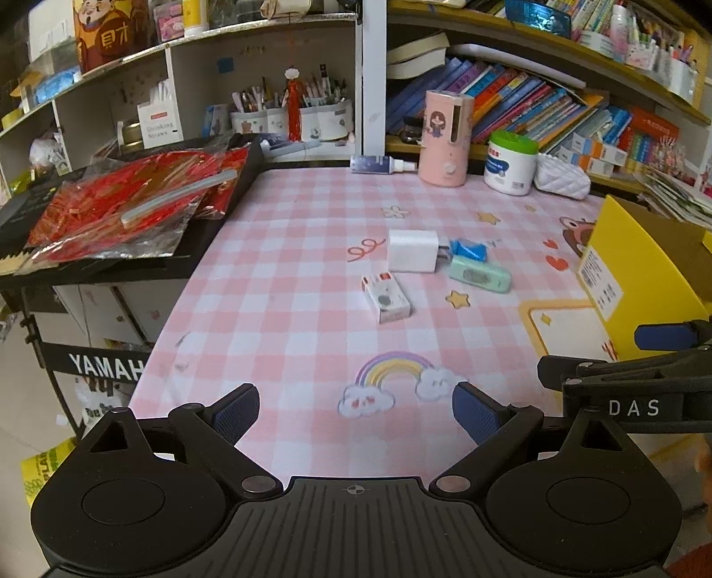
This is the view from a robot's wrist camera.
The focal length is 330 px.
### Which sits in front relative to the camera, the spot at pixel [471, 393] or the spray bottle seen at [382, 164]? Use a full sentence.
In the comparison between the spot at pixel [471, 393] and the spray bottle seen at [382, 164], the closer to the camera is the spot at pixel [471, 393].

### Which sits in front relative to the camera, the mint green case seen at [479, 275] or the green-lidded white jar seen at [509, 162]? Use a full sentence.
In the comparison between the mint green case seen at [479, 275] and the green-lidded white jar seen at [509, 162], the closer to the camera is the mint green case.

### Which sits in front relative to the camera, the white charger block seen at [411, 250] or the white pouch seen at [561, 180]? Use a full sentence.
In the comparison between the white charger block seen at [411, 250] and the white pouch seen at [561, 180], the closer to the camera is the white charger block.

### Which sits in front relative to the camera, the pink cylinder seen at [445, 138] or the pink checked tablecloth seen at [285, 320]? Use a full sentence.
In the comparison between the pink cylinder seen at [445, 138] and the pink checked tablecloth seen at [285, 320], the closer to the camera is the pink checked tablecloth.

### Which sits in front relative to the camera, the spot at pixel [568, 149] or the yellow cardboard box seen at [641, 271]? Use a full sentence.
In the comparison between the spot at pixel [568, 149] and the yellow cardboard box seen at [641, 271], the closer to the camera is the yellow cardboard box seen at [641, 271].

